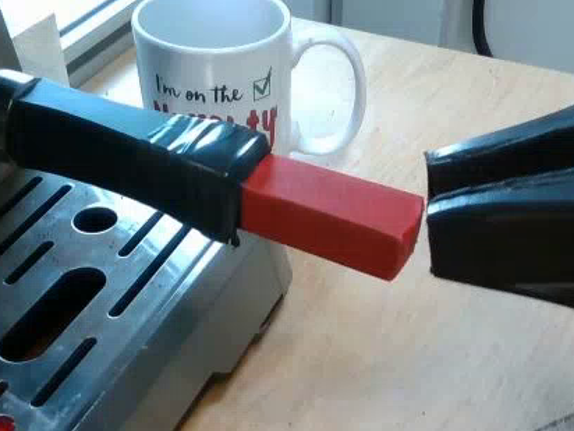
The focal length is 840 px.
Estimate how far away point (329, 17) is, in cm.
130.4
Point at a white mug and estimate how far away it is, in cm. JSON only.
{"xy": [216, 52], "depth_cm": 40.8}
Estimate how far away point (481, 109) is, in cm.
56.0
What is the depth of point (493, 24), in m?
1.327
